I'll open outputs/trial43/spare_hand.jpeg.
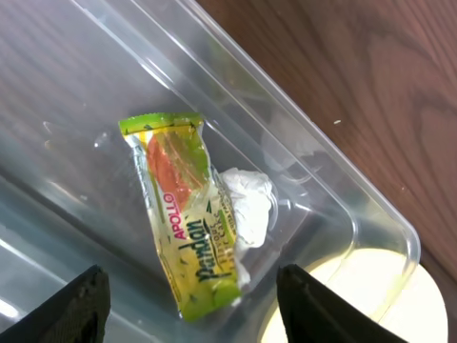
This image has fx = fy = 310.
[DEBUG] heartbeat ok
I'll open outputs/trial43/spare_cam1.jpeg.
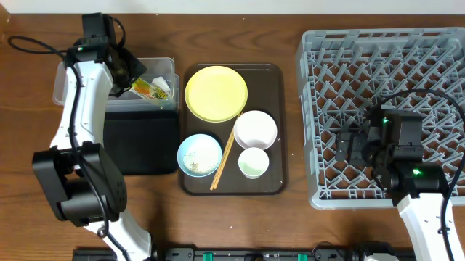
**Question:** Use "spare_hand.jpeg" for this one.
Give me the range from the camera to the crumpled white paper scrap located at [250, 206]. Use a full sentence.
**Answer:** Relative to the camera, the crumpled white paper scrap located at [250, 206] sits at a depth of 21.0 cm.

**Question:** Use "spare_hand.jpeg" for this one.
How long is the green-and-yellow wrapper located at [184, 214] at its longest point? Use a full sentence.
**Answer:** End to end, the green-and-yellow wrapper located at [184, 214] spans about 13.5 cm.

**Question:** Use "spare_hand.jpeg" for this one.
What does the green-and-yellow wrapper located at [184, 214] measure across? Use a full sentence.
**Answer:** The span of the green-and-yellow wrapper located at [184, 214] from edge to edge is 5.3 cm.

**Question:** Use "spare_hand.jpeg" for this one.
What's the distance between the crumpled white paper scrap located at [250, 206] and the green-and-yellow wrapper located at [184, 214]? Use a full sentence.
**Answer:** The crumpled white paper scrap located at [250, 206] and the green-and-yellow wrapper located at [184, 214] sit about 4.6 cm from each other.

